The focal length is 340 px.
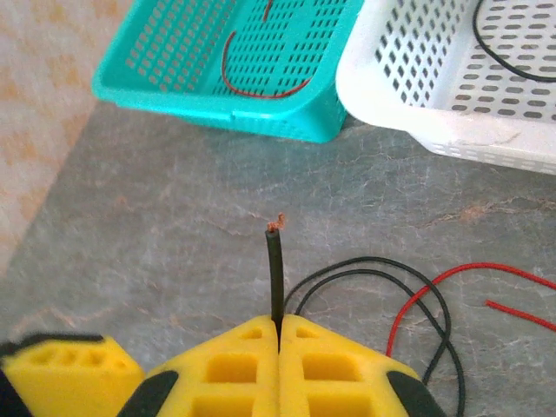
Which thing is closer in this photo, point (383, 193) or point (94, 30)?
point (383, 193)

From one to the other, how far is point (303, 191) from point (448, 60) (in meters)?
0.157

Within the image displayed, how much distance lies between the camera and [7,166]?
20.44 inches

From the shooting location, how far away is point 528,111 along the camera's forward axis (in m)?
0.236

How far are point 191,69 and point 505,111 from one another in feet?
1.052

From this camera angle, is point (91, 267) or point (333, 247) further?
point (91, 267)

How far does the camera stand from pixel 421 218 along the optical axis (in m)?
0.251

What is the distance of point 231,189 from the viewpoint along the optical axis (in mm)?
342

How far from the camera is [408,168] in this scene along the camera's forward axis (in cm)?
26.8

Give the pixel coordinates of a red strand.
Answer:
(263, 96)

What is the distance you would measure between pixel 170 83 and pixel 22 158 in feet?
1.081

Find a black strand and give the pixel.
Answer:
(499, 61)

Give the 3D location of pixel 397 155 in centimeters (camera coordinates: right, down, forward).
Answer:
(9.4, -4.1, 27.6)

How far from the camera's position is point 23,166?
0.537 m

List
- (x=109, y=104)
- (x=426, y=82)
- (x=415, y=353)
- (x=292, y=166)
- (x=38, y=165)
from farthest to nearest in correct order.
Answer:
(x=38, y=165) > (x=109, y=104) > (x=292, y=166) > (x=426, y=82) > (x=415, y=353)

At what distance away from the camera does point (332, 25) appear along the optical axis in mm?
352

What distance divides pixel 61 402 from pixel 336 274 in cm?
18.3

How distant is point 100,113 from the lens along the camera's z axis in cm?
51.3

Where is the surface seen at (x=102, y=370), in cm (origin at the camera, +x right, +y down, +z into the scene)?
(-7.7, 7.1, 14.5)
